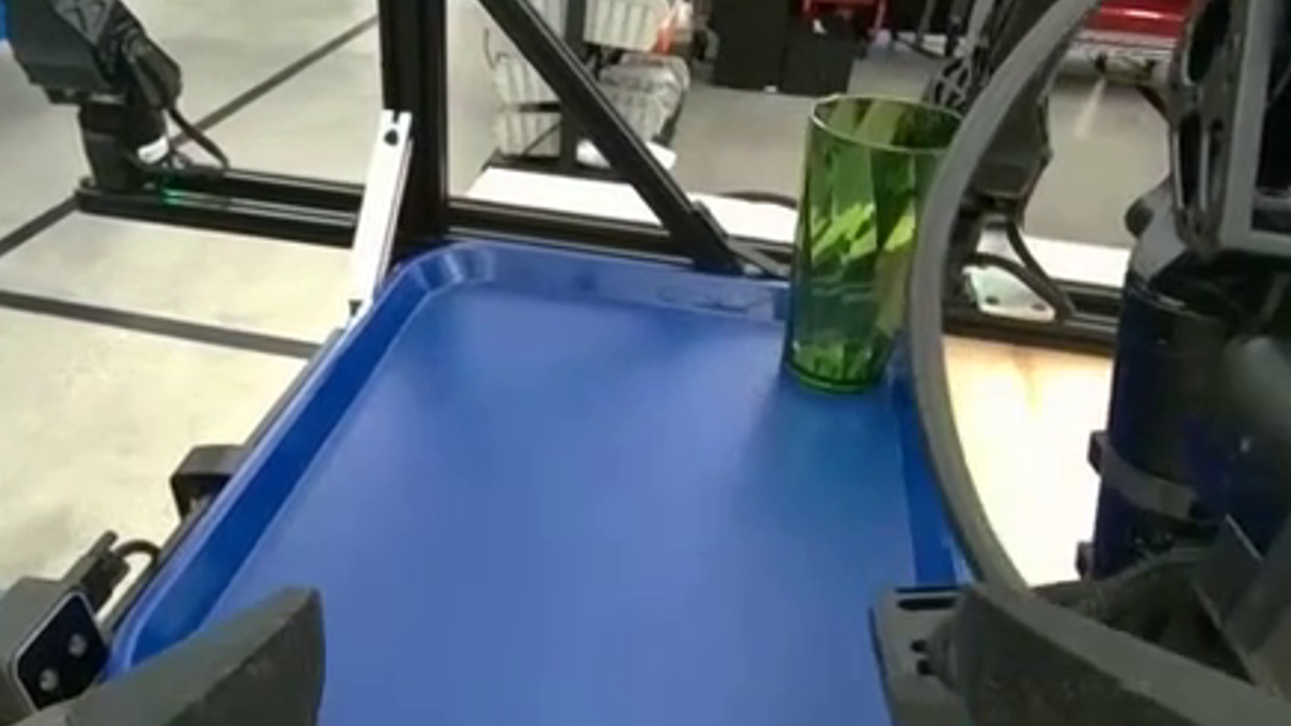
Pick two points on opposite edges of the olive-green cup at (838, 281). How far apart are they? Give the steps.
True span: about 16.6 cm
Endpoints: (810, 382), (890, 100)
Span in the image = sqrt((890 - 810)^2 + (382 - 100)^2) = 293 px
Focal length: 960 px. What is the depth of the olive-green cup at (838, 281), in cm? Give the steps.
Depth = focal length * true span / span in the image = 960 * 16.6 / 293 = 54.4 cm
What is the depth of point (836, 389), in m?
0.57
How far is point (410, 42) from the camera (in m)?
0.61
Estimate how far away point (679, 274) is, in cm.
64.8
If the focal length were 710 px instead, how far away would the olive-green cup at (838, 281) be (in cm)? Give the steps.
Depth = focal length * true span / span in the image = 710 * 16.6 / 293 = 40.2 cm
